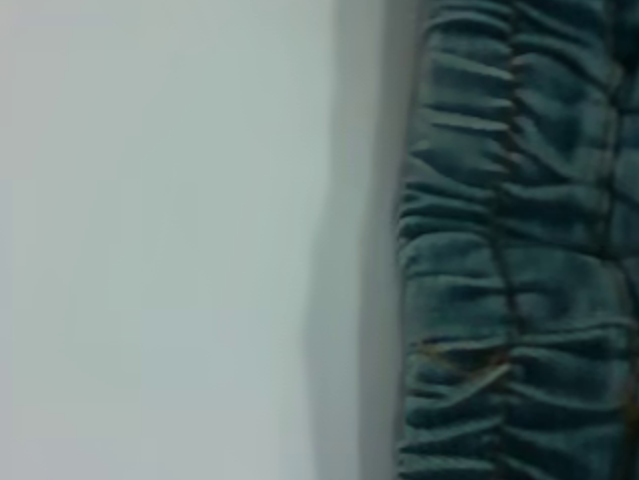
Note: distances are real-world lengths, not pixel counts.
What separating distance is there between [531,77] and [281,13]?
5.1cm

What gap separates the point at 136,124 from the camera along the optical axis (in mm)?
223

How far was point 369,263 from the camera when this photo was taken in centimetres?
23.5

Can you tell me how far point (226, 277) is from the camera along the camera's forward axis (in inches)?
8.73

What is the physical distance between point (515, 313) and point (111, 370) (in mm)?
76

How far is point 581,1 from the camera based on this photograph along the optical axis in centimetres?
25.5

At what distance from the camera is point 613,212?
248 mm

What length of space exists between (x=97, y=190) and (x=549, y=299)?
0.086 metres

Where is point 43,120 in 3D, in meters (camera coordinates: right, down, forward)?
(-0.049, -0.021, 0.216)

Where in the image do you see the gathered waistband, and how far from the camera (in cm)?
[513,360], 22.7 cm

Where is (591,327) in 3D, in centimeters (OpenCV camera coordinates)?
(5.1, 1.6, 23.2)

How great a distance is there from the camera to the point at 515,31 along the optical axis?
24.8cm

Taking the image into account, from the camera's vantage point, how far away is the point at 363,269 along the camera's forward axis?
23.4 centimetres

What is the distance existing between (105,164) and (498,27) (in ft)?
0.275

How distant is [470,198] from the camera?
0.238 m
